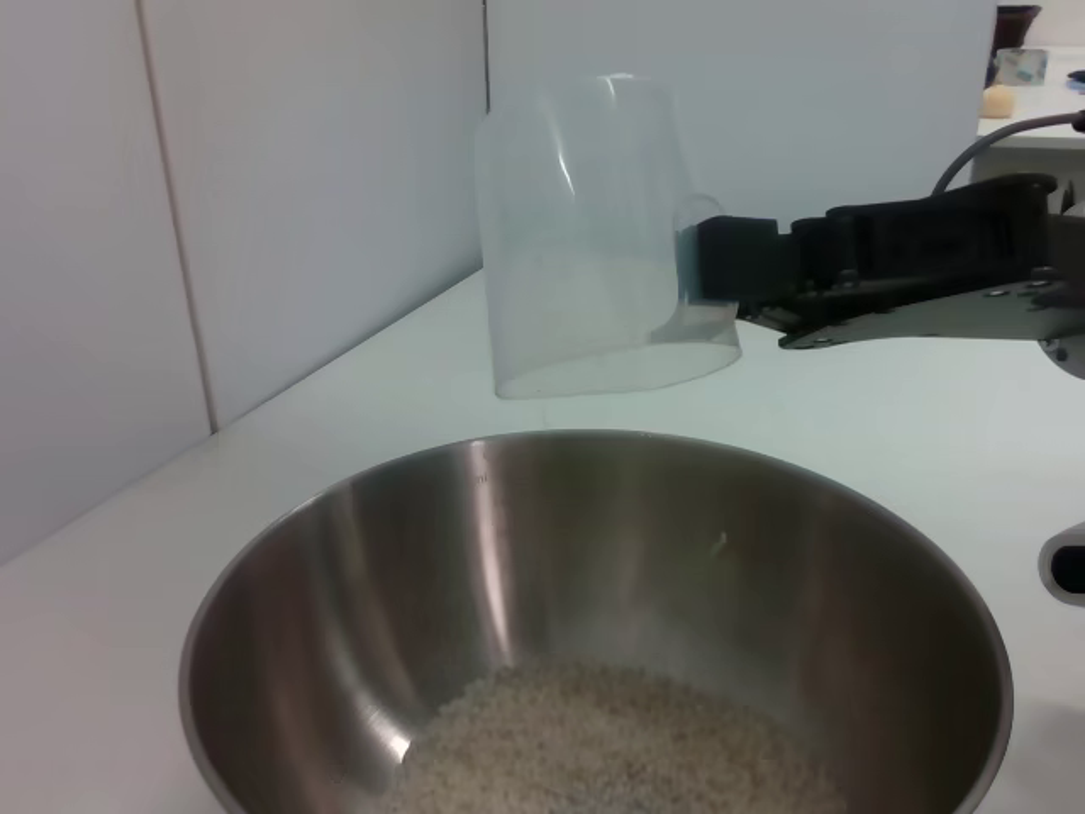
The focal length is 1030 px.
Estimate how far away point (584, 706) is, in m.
0.376
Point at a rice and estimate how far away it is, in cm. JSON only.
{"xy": [619, 747], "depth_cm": 35.8}
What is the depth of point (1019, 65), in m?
1.838
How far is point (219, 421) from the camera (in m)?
0.602
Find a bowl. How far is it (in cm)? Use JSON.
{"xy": [509, 562], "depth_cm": 39.6}
